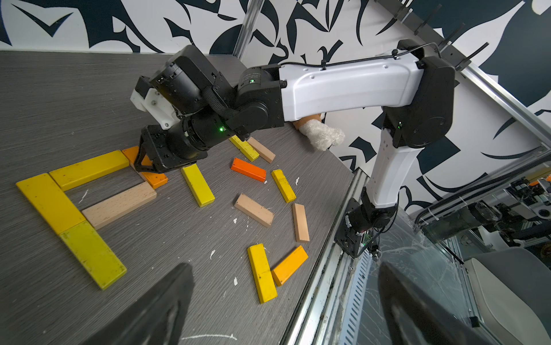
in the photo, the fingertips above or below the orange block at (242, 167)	below
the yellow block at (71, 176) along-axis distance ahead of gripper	19 centimetres
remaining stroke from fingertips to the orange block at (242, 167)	36 centimetres
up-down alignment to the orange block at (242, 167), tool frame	down: 13 centimetres
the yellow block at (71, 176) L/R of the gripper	left
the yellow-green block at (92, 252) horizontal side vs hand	left
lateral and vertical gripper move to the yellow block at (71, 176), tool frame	left: 31 centimetres, down: 6 centimetres
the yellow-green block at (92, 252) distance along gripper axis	11 centimetres
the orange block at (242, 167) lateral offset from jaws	left: 9 centimetres
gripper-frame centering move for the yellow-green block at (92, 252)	left: 25 centimetres, down: 12 centimetres
